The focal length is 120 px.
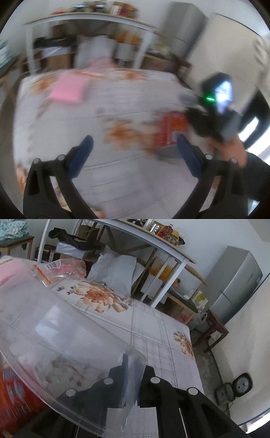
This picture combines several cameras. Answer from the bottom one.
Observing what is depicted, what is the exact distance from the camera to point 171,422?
4.4cm

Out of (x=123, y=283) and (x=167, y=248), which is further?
(x=123, y=283)

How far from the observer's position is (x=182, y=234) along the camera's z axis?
136.2cm

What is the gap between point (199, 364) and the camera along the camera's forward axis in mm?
1188

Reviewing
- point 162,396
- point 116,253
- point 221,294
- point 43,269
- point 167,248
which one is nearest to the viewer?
point 162,396

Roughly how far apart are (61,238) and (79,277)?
2.933 ft

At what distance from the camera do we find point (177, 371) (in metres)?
0.23

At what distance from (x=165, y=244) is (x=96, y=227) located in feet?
4.29

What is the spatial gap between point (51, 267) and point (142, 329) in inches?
10.38

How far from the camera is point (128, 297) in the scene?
337mm

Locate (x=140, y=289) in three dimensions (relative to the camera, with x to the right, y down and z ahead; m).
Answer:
(0.083, -0.507, 1.559)

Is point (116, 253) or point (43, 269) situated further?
point (116, 253)

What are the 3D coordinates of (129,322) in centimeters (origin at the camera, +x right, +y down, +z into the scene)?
(-1.1, -1.2, 26.3)

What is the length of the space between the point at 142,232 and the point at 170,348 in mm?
700

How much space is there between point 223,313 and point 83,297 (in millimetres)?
1998

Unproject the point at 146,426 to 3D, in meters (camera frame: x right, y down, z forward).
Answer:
(0.016, 0.128, 0.123)

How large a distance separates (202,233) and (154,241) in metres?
1.54

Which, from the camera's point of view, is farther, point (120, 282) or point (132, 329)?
point (120, 282)

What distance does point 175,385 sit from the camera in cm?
19.7

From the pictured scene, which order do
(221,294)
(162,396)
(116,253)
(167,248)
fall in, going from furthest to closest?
(221,294), (116,253), (167,248), (162,396)

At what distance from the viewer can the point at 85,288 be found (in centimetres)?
26.8

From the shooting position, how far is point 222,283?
4.509 ft

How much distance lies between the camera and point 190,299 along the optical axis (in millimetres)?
1216
